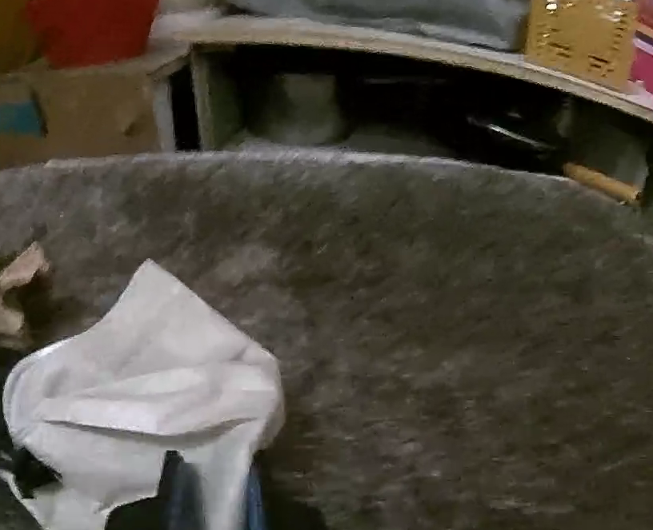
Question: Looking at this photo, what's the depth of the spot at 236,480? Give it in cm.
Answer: 10.7

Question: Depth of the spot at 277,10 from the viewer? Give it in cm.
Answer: 78.1

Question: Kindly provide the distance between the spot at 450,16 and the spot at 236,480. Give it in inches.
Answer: 27.9

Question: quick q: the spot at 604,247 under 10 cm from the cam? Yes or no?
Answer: no

